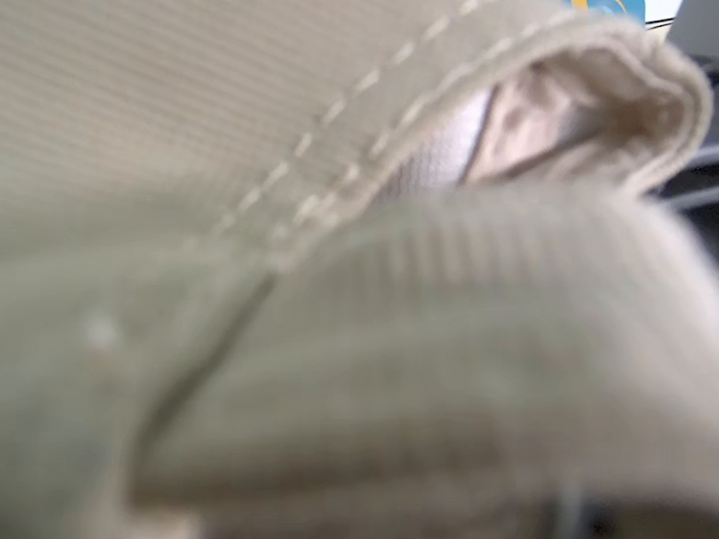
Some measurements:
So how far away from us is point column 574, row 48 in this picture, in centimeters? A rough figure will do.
I'd say 6 centimeters.
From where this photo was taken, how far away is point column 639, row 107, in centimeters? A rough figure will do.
The depth is 7 centimeters.
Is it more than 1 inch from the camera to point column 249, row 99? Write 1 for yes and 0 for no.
1
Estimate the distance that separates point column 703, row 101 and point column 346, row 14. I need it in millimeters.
Roughly 45 millimeters.
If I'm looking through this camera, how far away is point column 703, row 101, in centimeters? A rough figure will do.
I'd say 7 centimeters.
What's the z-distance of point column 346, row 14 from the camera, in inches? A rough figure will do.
2 inches.
